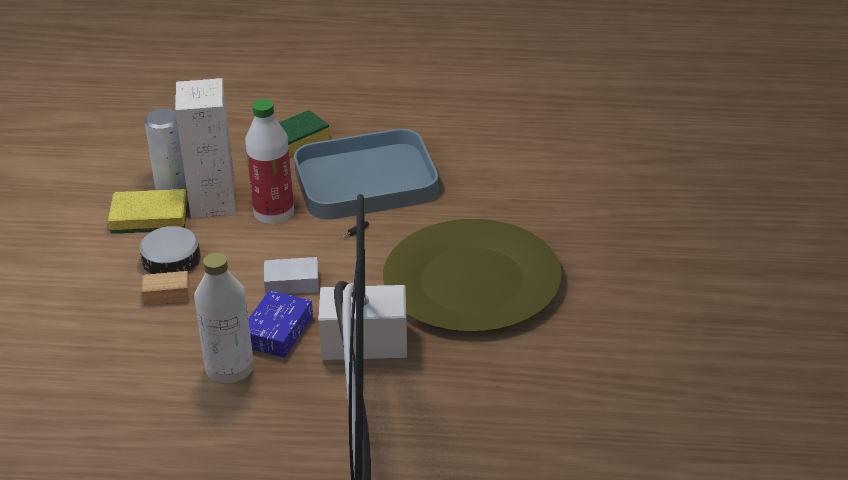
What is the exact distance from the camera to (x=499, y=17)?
2838mm

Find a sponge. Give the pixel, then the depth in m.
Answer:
(304, 130), 2.509 m

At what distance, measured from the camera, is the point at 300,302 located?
217.4cm

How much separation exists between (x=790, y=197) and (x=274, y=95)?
0.866m

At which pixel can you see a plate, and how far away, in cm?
[473, 274], 225.3 cm

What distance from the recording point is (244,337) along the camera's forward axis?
206.3 centimetres

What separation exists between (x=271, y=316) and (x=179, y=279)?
16.2 centimetres

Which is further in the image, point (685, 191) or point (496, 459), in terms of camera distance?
point (685, 191)

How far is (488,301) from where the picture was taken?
2.204m

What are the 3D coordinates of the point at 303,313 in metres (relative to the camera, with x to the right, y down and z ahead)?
(-0.165, 0.100, 2.158)

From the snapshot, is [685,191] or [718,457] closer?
[718,457]

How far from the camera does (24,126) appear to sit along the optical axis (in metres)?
2.596

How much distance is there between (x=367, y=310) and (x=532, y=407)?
0.252 m

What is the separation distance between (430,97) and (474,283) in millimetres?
501

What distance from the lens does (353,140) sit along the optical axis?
249.6cm

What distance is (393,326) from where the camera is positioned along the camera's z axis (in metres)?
2.085

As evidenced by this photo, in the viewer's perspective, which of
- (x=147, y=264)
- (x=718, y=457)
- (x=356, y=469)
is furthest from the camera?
(x=147, y=264)

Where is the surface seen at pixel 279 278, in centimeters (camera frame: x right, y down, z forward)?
(-20.3, 5.4, 222.3)

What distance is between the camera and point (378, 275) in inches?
89.09
